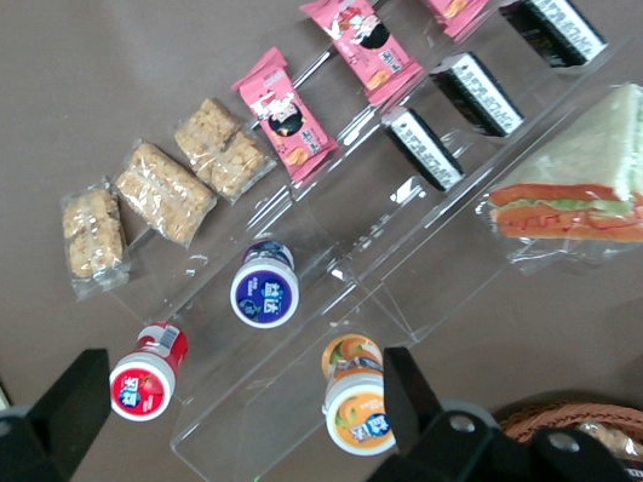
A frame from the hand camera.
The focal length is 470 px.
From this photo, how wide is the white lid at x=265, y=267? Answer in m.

0.05

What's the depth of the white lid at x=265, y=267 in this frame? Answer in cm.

37

